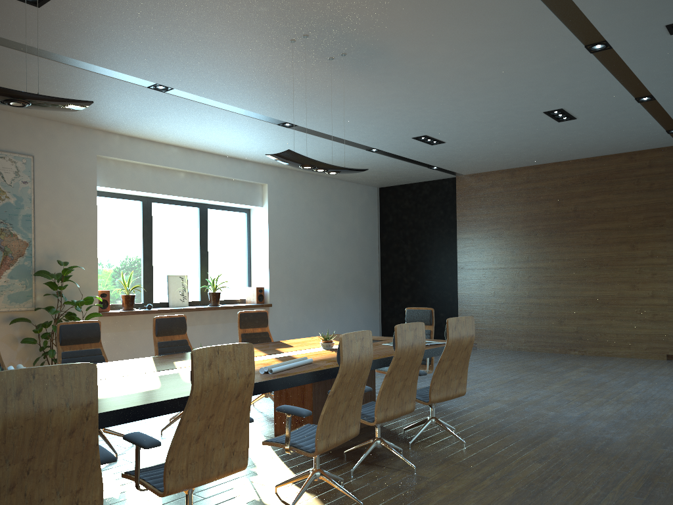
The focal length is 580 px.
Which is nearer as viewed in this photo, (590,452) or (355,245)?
(590,452)

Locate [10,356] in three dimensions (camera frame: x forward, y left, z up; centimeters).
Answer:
(751, 420, -100)

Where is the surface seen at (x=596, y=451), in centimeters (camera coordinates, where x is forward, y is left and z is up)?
(483, -216, -143)

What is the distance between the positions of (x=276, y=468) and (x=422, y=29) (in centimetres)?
400

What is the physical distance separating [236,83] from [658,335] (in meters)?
8.32

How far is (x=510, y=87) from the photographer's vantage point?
271 inches

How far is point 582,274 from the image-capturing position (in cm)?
1101

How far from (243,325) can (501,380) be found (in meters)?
3.91

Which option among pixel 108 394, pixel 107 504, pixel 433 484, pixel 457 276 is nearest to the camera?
pixel 108 394

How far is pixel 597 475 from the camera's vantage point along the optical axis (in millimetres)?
4236

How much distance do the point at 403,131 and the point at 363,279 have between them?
5250 mm

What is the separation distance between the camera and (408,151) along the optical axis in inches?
401

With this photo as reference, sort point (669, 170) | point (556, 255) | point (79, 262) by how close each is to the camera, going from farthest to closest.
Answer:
point (556, 255)
point (669, 170)
point (79, 262)

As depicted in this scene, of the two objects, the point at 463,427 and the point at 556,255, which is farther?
the point at 556,255

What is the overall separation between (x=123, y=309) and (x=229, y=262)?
102 inches

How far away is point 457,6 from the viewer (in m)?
4.85

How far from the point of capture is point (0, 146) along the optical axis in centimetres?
746

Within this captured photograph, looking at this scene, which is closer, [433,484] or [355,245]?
[433,484]

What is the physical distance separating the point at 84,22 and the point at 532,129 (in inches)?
251

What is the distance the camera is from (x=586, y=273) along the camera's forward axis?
10961 millimetres

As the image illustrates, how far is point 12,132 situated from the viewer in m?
7.57

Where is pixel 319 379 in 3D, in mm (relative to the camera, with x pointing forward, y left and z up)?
(4233, 122, -729)

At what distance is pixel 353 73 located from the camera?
20.9 feet
